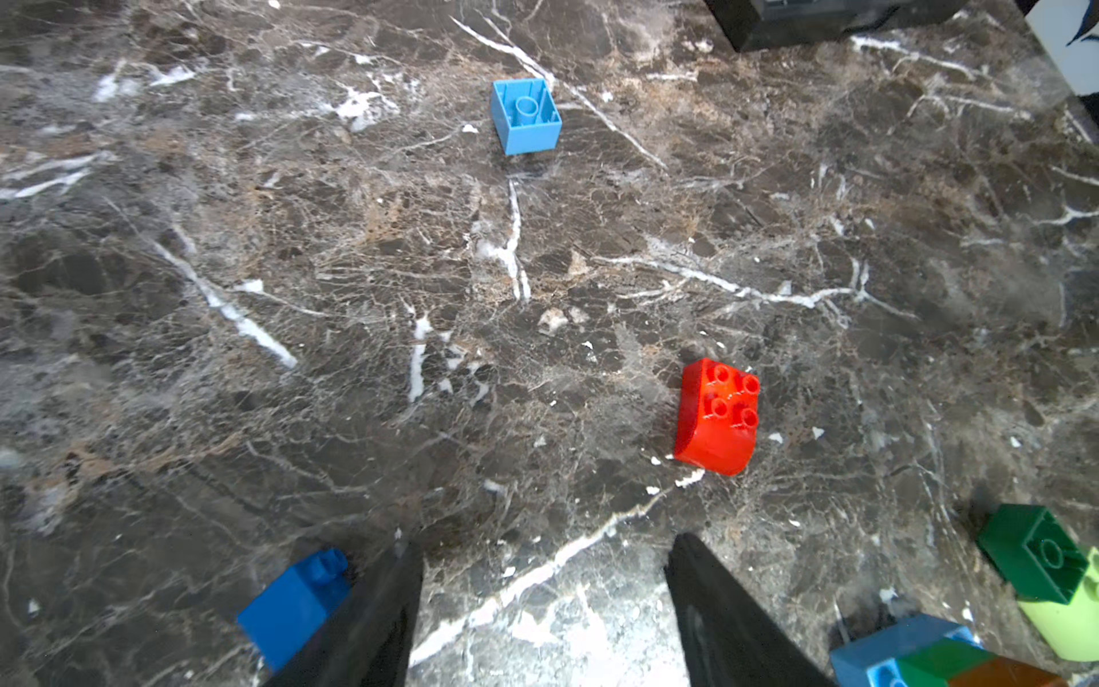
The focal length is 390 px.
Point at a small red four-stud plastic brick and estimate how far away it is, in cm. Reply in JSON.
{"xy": [719, 397], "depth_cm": 19.0}
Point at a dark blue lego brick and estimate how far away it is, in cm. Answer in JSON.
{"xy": [299, 599], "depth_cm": 12.4}
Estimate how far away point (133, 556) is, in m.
0.14
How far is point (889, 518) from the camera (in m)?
0.21
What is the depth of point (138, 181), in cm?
18.4
